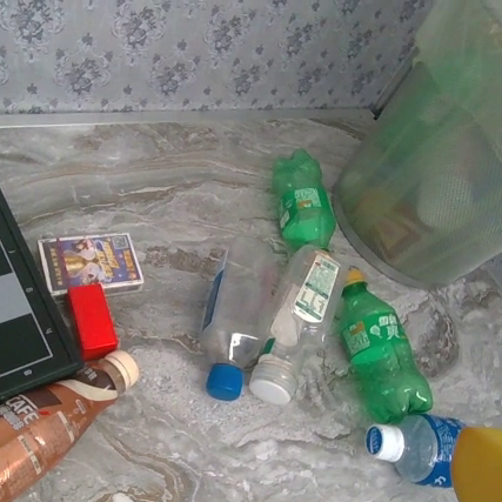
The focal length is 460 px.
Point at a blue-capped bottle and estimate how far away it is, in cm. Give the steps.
Location: (413, 447)
Endpoints: (406, 478), (418, 414)
Span in the image = sqrt((418 - 406)^2 + (478 - 414)^2) = 65 px
Real span: about 6.1 cm
Distance = focal length * real span / span in the image = 460 * 6.1 / 65 = 43.2 cm
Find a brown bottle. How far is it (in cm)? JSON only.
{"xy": [37, 436], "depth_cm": 30.5}
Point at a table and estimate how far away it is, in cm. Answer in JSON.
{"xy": [185, 472], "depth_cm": 37.8}
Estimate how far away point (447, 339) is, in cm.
55.8
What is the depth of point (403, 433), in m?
0.417
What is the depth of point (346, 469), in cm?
42.5
